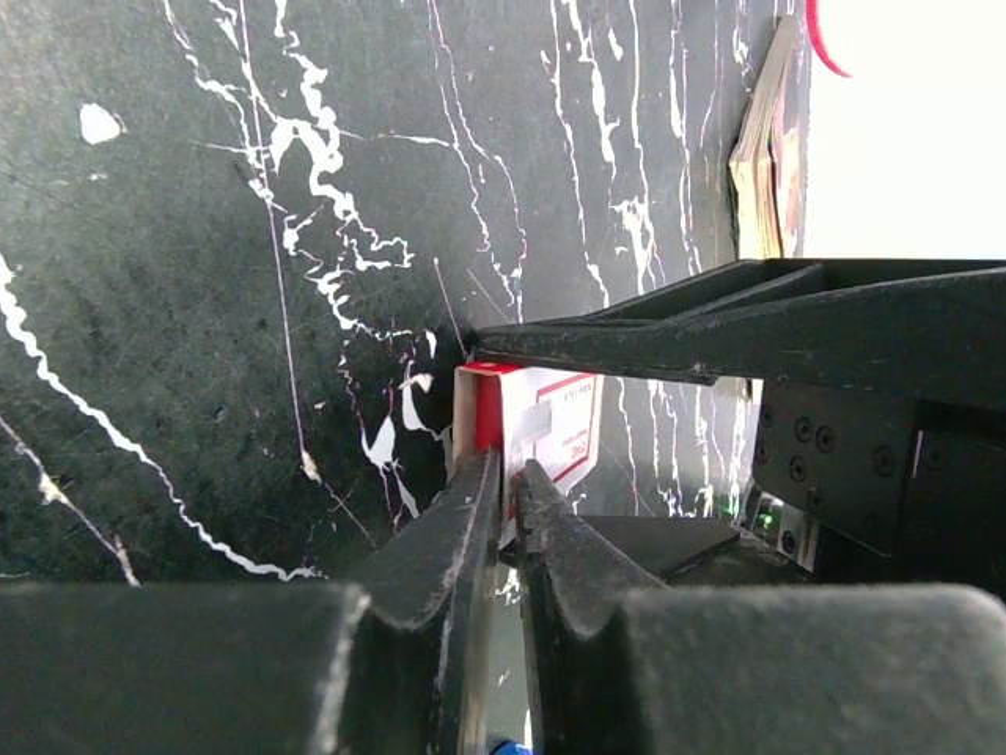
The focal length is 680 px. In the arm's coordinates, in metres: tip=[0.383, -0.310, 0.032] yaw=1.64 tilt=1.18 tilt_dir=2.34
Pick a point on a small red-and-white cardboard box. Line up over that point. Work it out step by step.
Small red-and-white cardboard box: pixel (524, 408)
Spot straight below the gripper: (503, 464)
Error right in the image ~ 0.011 m
Error up in the image ~ 0.010 m
Image right, in the arm's axes = (cos(yaw), sin(yaw)) = (cos(1.64), sin(1.64)) = (-0.069, 0.998)
Image up, in the arm's axes = (-sin(yaw), cos(yaw)) = (-0.998, -0.069)
Move = error right * image right + error up * image up = 0.011 * (-0.069, 0.998) + 0.010 * (-0.998, -0.069) = (-0.011, 0.010) m
Target = tip + move = (0.383, -0.310) + (-0.011, 0.010) = (0.372, -0.300) m
Distance to move = sqrt((-0.011)**2 + 0.010**2) = 0.015 m
Lined up before moving (within 0.02 m)? 0.015 < 0.02, so yes
